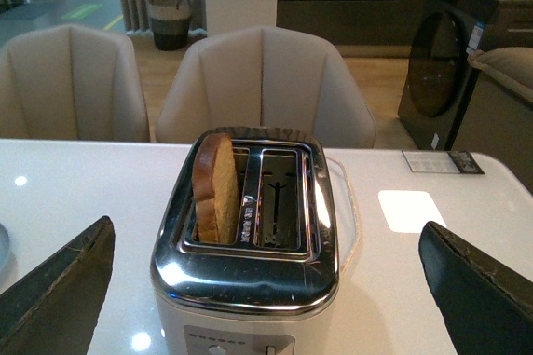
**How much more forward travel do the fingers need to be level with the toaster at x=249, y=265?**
0.126 m

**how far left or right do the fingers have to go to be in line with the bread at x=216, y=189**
left 0.026 m

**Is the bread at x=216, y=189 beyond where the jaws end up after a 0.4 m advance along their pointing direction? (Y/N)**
N

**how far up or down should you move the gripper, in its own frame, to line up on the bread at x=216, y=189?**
down 0.126 m

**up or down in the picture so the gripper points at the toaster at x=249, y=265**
down

